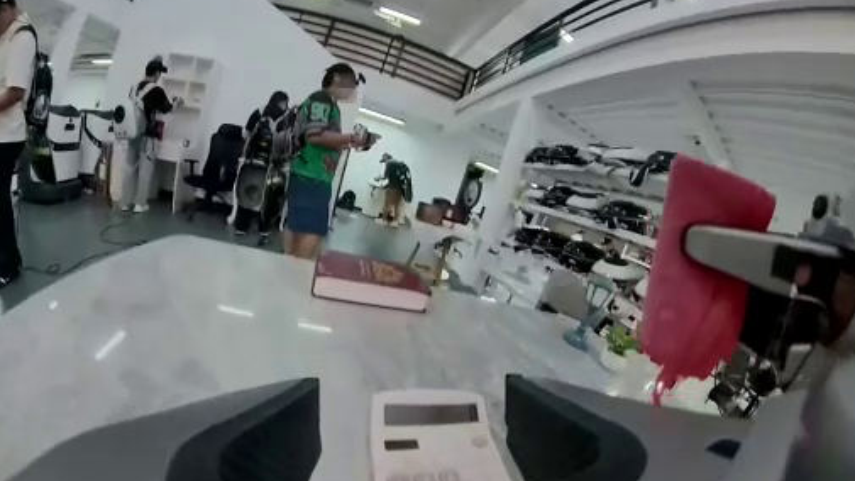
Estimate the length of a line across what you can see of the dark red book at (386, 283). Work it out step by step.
True span ≈ 21.5 cm
Opposite edges: (313, 271), (429, 290)
Span in the image = √((429 - 313)² + (290 - 271)²) = 118 px
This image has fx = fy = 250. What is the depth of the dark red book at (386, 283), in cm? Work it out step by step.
Distance from the camera = focal length × true span / span in the image = 250 × 21.5 / 118 = 45.6 cm
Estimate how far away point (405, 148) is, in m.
5.50
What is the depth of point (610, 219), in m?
1.46
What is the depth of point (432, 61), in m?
4.22
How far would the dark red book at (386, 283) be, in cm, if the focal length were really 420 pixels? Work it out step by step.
Distance from the camera = focal length × true span / span in the image = 420 × 21.5 / 118 = 76.5 cm
